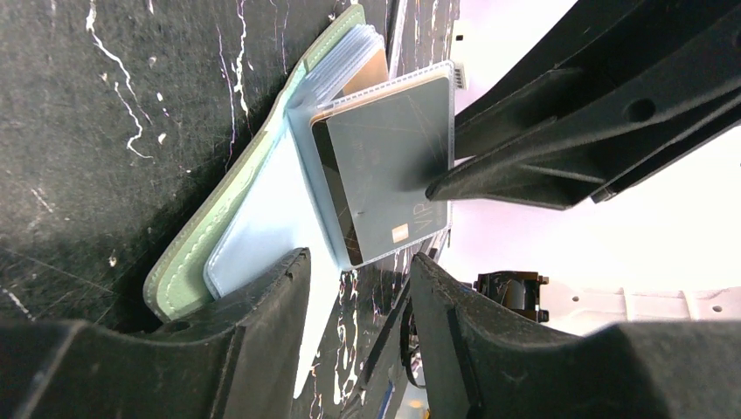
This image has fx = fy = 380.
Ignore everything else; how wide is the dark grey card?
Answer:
About 5.2 centimeters
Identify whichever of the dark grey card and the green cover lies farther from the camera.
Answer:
The dark grey card
